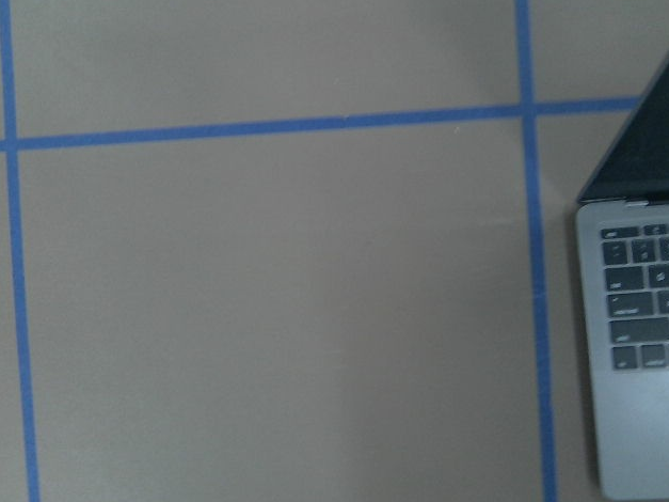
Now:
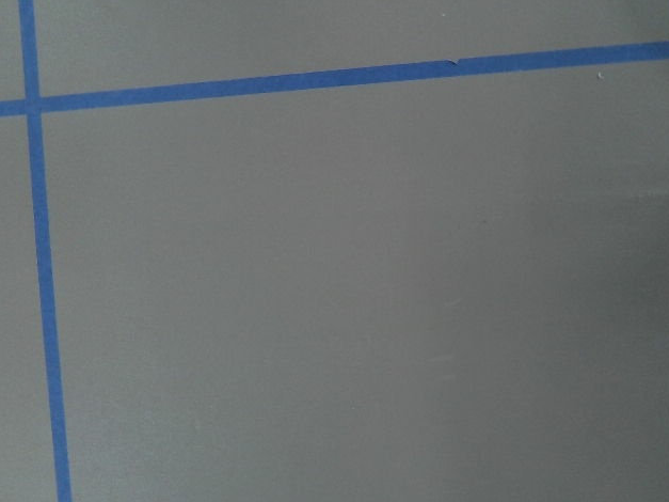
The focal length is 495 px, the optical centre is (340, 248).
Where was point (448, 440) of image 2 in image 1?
[339, 418]
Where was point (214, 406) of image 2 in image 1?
[154, 390]
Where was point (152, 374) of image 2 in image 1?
[103, 363]
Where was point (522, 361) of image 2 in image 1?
[397, 355]
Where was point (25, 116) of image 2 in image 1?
[4, 153]
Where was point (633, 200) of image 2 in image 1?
[482, 228]
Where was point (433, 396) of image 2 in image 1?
[328, 383]
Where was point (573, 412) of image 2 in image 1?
[437, 396]
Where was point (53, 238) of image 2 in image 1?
[26, 252]
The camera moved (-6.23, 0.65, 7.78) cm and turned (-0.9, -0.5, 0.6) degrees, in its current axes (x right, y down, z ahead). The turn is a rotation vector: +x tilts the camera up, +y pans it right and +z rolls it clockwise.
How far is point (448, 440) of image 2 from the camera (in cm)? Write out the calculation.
Match in image 1: (339, 418)
Lens distortion: small
Corrected for the turn = (339, 418) rotated by (0.9, 0.5, -0.6) degrees = (345, 409)
Parallax in x = 345 - 448 = -103 px
Pixels from centre = 345 - 340 = 5 px
Depth = (focal length * move right - pixels from centre * move ahead) / parallax = (495 * (-6.23) - 5 * 7.78) / (-103) = (-3083.85 - 38.9) / (-103) = -3122.75 / (-103) = 30.3 cm
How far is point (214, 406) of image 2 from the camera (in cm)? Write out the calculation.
Match in image 1: (154, 390)
Lens distortion: small
Corrected for the turn = (154, 390) rotated by (0.9, 0.5, -0.6) degrees = (161, 383)
Parallax in x = 161 - 214 = -53 px
Pixels from centre = 161 - 340 = -179 px
Depth = (focal length * move right - pixels from centre * move ahead) / parallax = (495 * (-6.23) - (-179) * 7.78) / (-53) = (-3083.85 - (-1392.62)) / (-53) = -1691.23 / (-53) = 31.9 cm
